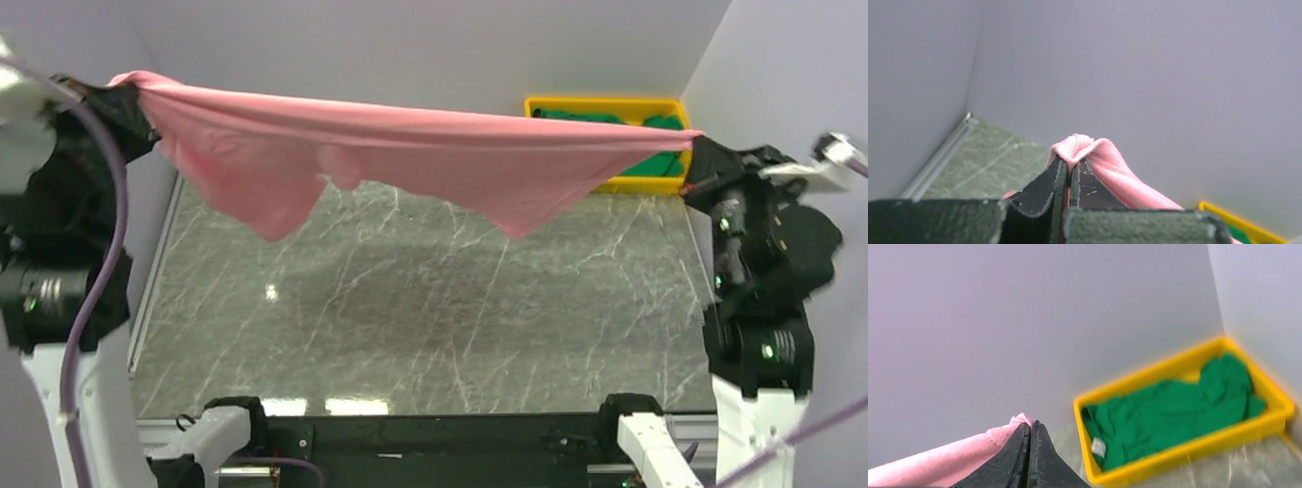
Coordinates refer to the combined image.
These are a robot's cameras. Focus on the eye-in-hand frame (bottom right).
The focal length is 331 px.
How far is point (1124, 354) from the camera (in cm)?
74.3
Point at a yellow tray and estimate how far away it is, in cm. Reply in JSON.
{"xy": [1171, 455], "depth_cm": 58.2}
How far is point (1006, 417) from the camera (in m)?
0.831
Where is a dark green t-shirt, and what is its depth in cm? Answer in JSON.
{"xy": [1163, 409], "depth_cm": 72.2}
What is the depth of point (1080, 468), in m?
0.737
